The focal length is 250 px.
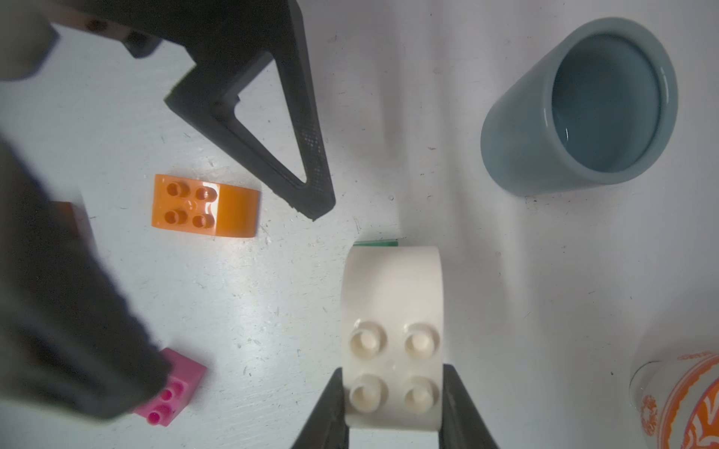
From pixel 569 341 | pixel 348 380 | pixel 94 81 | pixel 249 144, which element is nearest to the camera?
pixel 348 380

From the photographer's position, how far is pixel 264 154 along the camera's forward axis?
0.110m

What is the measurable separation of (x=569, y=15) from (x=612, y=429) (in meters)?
0.332

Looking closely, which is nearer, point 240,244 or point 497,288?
point 240,244

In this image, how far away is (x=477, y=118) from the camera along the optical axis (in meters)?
0.196

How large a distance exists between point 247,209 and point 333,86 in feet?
0.340

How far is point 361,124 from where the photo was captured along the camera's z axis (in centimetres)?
18.7

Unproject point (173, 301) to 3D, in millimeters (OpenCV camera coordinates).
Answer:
(-140, 47, 179)

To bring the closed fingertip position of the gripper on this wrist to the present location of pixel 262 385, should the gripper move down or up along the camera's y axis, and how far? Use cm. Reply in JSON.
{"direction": "down", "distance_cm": 5.8}

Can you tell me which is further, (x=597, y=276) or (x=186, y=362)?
(x=597, y=276)

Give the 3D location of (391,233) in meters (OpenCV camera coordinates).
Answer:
(0.017, 0.002, 0.193)

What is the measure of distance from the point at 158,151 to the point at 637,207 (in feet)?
1.250

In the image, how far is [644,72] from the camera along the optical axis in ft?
0.424

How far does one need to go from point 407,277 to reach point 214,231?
144 millimetres

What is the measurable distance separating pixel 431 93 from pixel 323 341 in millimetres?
194

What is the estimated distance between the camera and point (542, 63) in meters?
0.134

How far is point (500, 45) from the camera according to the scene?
19.6 centimetres

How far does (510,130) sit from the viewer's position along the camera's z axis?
15.4 centimetres

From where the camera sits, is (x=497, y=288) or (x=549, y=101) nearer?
(x=549, y=101)

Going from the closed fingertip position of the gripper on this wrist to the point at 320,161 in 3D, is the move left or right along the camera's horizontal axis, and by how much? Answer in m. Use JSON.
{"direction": "left", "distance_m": 0.025}

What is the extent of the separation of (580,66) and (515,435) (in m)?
0.260

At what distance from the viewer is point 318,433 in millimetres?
62

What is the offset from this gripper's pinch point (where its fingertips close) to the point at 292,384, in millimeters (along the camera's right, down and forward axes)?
(-64, 58, 97)

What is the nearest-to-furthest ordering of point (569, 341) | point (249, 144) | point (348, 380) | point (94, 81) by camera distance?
1. point (348, 380)
2. point (249, 144)
3. point (94, 81)
4. point (569, 341)

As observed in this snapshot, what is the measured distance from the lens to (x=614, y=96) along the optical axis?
0.141 meters

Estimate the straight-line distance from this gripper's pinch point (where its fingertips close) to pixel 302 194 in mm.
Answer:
77

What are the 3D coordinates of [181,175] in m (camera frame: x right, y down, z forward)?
(-0.132, -0.036, 0.176)
